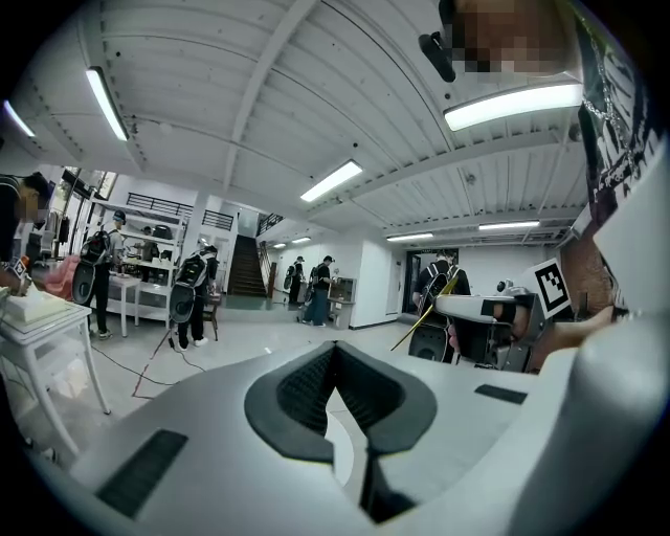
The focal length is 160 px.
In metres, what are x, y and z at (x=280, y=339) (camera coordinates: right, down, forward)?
(-0.932, 1.346, 2.628)

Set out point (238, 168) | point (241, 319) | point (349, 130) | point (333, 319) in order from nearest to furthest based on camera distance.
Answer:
point (349, 130), point (238, 168), point (241, 319), point (333, 319)

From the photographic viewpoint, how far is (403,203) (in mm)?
2875

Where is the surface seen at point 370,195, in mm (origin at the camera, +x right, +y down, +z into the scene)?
(638, -1168, 2450)

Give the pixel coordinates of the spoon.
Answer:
(425, 313)

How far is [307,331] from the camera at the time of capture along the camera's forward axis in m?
3.287

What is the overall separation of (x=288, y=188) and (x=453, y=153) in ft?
9.204

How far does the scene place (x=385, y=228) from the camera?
4.317 metres

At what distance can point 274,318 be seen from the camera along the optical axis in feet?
11.584

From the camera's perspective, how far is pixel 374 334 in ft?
11.778

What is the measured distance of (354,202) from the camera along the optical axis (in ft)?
9.237

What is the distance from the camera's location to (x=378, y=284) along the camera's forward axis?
439.5 centimetres

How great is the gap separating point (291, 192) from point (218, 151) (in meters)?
1.563

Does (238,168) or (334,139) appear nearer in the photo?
(334,139)

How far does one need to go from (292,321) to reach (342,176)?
3.398 metres

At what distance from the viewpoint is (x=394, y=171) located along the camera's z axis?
6.653ft

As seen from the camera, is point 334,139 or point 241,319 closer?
point 334,139

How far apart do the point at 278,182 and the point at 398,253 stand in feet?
13.725
